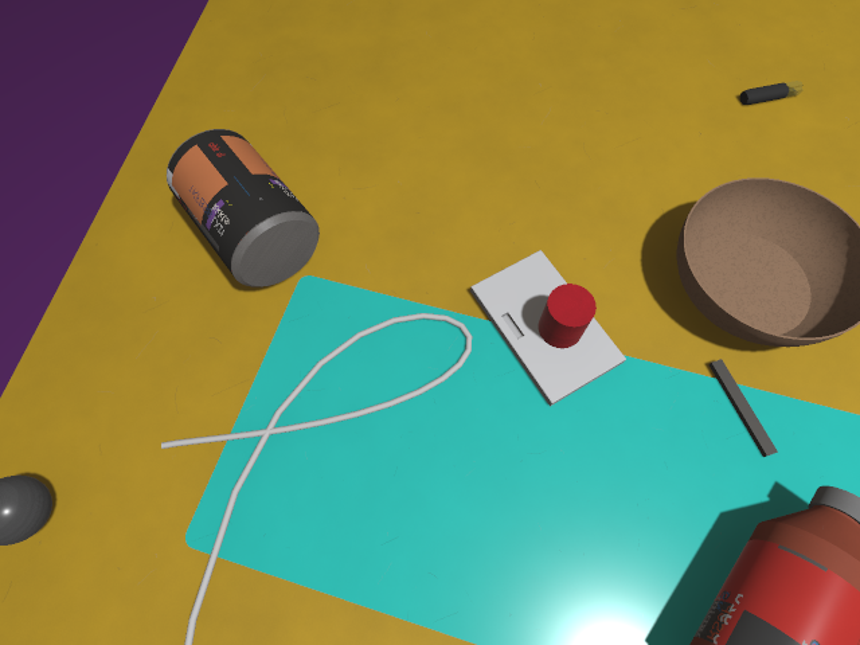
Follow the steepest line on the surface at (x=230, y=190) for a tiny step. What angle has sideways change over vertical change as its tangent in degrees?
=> About 85°
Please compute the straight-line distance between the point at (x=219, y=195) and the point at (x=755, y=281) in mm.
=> About 414 mm
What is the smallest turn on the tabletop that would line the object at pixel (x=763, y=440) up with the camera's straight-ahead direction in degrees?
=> About 16°
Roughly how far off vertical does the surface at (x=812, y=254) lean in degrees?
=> About 38°
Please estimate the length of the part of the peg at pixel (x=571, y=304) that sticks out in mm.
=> About 39 mm
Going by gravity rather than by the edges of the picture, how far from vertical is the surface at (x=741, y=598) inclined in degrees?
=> About 24°
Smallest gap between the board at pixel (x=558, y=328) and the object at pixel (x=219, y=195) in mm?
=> About 126 mm
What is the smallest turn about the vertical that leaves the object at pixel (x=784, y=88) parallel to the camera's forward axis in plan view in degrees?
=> About 80°
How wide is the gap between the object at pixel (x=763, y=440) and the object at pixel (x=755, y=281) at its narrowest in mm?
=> About 19 mm
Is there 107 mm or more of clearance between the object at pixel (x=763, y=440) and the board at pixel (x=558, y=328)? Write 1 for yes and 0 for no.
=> 0
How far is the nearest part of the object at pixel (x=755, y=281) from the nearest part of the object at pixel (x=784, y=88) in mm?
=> About 132 mm
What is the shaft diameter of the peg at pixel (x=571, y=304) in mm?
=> About 33 mm
